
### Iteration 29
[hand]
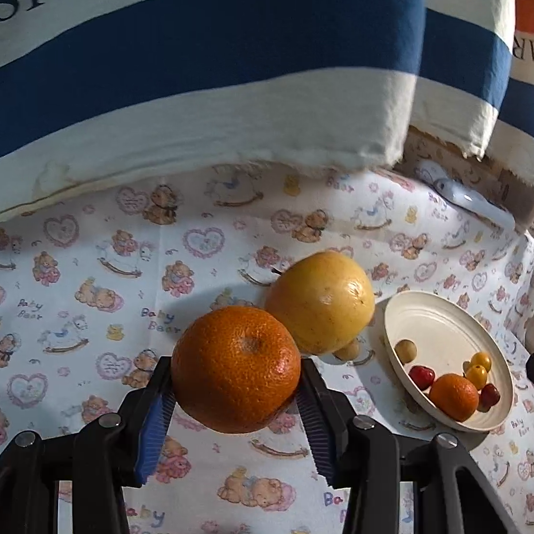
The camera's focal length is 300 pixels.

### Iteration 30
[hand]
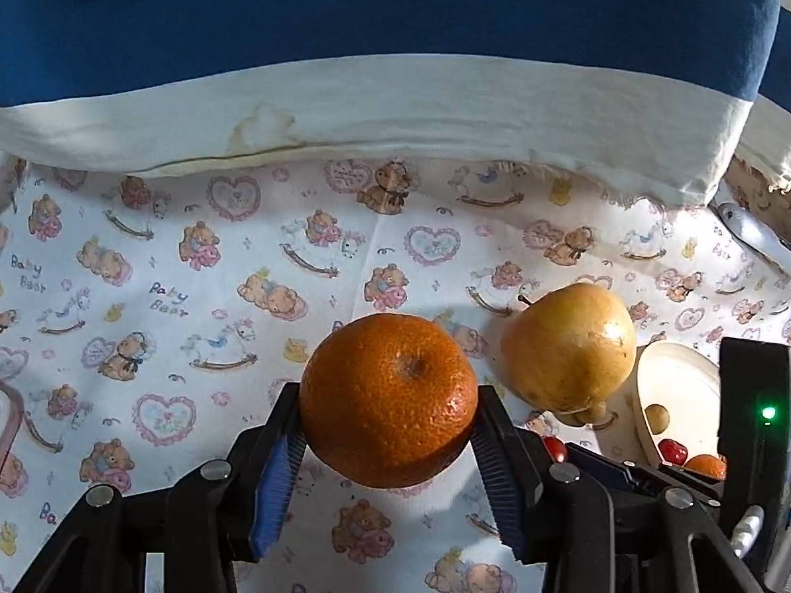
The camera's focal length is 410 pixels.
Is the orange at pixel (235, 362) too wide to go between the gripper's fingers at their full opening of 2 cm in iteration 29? yes
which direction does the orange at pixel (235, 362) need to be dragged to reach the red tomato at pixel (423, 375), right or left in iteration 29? right
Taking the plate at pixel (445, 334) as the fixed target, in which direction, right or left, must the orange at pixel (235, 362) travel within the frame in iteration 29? right
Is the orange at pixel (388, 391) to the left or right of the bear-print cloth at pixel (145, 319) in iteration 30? right
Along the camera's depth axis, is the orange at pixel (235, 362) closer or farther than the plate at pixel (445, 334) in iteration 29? closer
